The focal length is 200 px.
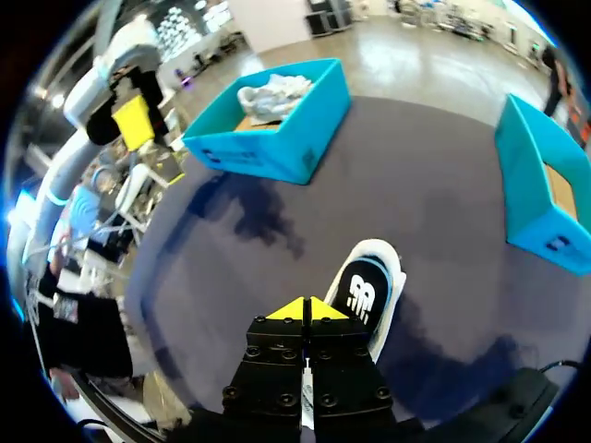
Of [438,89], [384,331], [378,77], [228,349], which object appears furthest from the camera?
[378,77]

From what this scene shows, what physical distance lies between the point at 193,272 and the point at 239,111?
0.523 meters

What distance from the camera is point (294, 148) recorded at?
0.990ft

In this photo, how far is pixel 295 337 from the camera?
7.1 cm

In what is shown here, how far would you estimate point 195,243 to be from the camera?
0.426 meters

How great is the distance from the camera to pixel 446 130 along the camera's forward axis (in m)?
0.325

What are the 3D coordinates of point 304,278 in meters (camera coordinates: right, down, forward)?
(-0.007, 0.084, 0.310)

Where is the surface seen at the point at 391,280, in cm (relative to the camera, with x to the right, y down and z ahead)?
(8.1, 5.2, 17.4)

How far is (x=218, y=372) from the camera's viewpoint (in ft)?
0.918

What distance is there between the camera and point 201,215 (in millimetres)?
456

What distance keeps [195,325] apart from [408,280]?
1.418 ft

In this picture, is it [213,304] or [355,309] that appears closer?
[355,309]

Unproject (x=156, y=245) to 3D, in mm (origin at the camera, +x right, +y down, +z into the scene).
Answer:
(-502, 60, 496)

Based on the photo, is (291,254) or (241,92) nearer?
(291,254)

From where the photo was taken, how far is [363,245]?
189 mm

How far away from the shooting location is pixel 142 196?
2.180 metres

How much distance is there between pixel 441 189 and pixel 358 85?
441 mm

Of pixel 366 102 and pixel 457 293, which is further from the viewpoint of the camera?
pixel 366 102

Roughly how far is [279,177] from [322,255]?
0.189 m

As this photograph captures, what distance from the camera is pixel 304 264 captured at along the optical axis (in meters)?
0.319

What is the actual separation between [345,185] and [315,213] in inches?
3.04

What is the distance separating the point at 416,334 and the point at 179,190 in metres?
0.741

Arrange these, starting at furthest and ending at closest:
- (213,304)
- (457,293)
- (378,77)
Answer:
(378,77), (213,304), (457,293)
